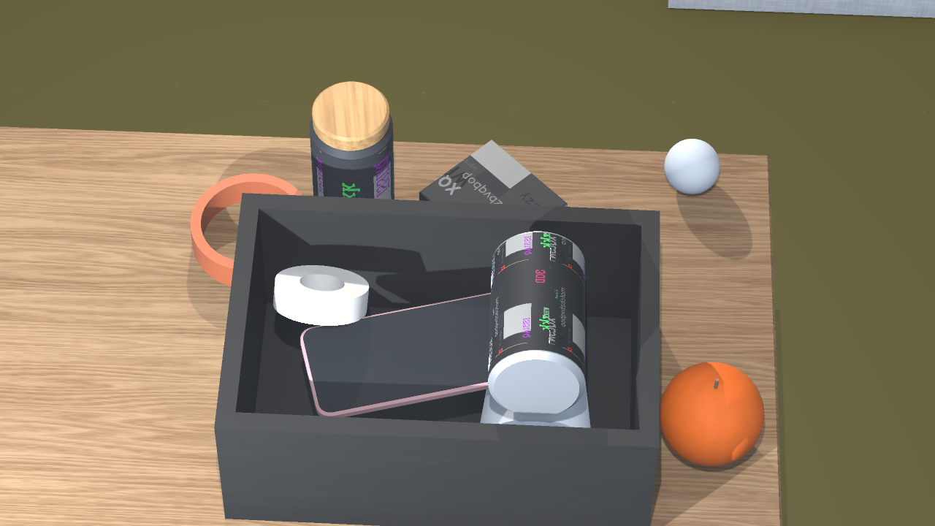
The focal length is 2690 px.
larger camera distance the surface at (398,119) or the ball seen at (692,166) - the surface at (398,119)
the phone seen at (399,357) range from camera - 1.9 m
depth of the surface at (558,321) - 1.8 m
